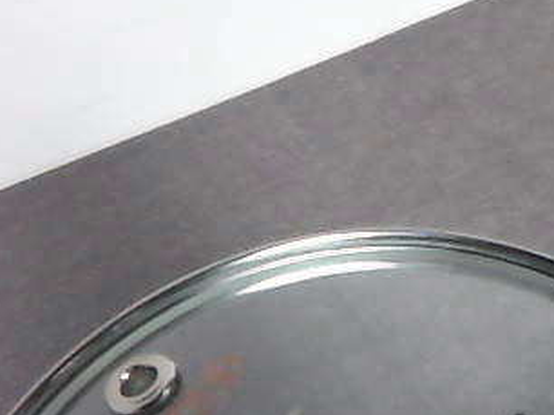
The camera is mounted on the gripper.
| distance camera to point (162, 171) | 57.3 cm. |
| camera-to-point (312, 0) distance | 59.7 cm. |
| point (424, 87) depth estimate | 60.8 cm. |
| point (73, 330) distance to camera | 49.4 cm. |
| point (218, 290) distance from viewpoint | 16.4 cm. |
